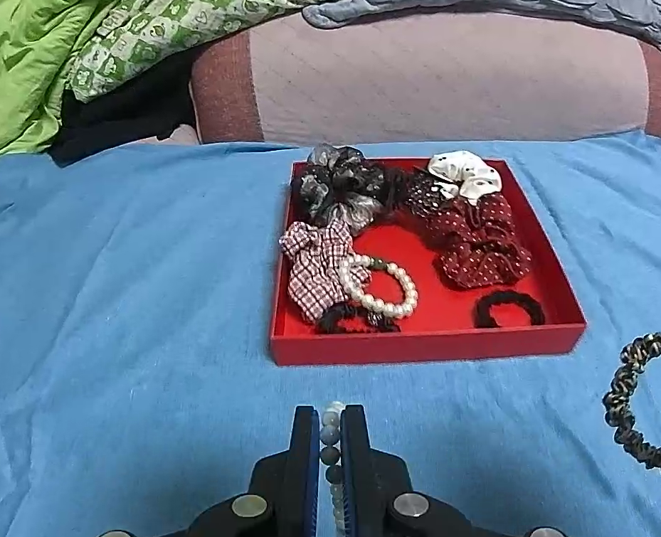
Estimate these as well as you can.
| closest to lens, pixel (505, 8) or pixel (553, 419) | Pixel (553, 419) |
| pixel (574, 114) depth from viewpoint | 572 mm |
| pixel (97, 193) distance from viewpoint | 505 mm |
